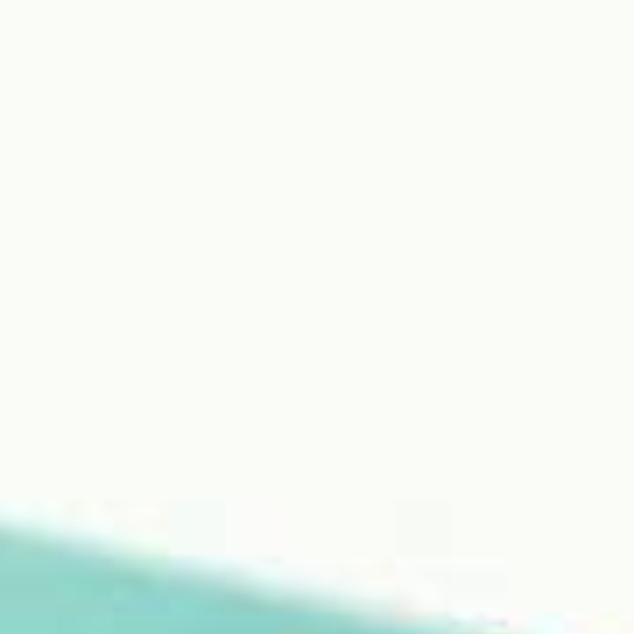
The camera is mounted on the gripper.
How much distance separates the camera from the spot at pixel (383, 588) in m?
Answer:
1.24 m
How much distance separates the camera from the spot at pixel (10, 602) in m?
Answer:
1.28 m
How much distance separates the camera from the spot at pixel (334, 595) in m?
Answer:
1.26 m
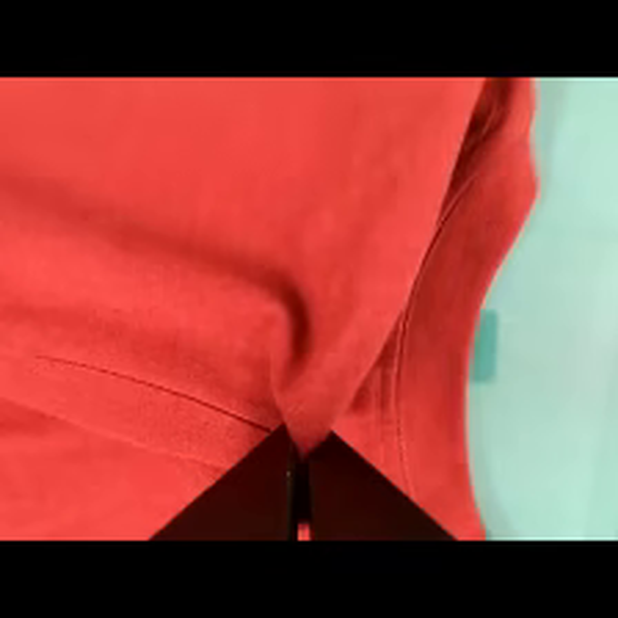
How much distance separates the camera from the spot at pixel (362, 511) in m?
Answer:
0.11 m
How much distance separates the camera from the spot at pixel (337, 495) in m?
Answer:
0.12 m
How much distance separates the camera from the spot at pixel (318, 448) in m?
Answer:
0.15 m
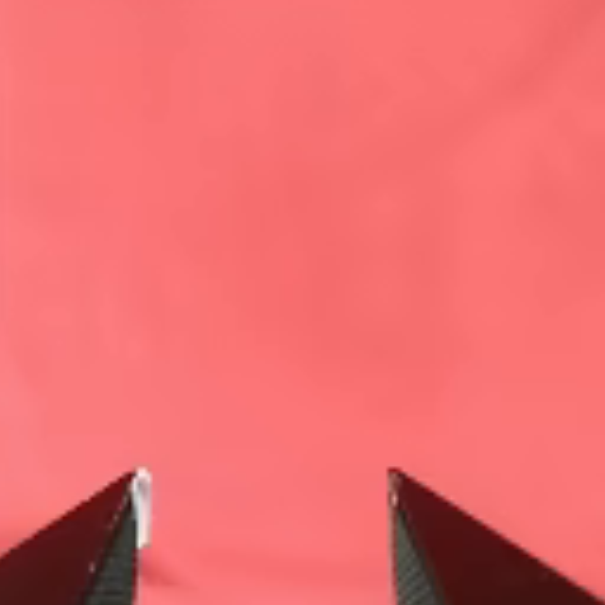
How much distance separates the camera from the spot at pixel (333, 456) in m?
Answer:
0.33 m
How much distance separates the camera from the spot at pixel (333, 508) in m?
Answer:
0.34 m
How much distance separates the camera from the spot at pixel (96, 460) in m?
Answer:
0.37 m
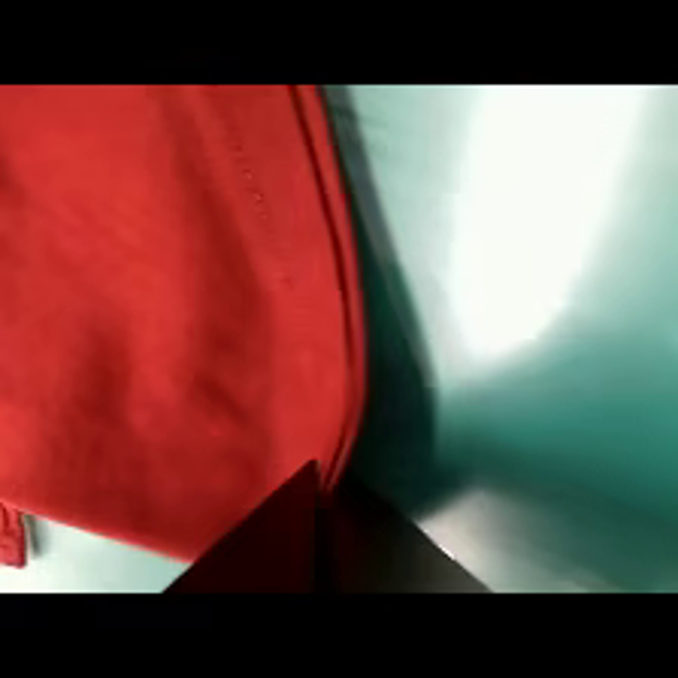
How much distance separates the camera from the spot at pixel (379, 540) in m?
Answer:
0.12 m
How much distance separates the camera from the spot at pixel (246, 555) in m?
Answer:
0.12 m
How much distance separates the camera from the spot at pixel (231, 570) in m?
Answer:
0.11 m
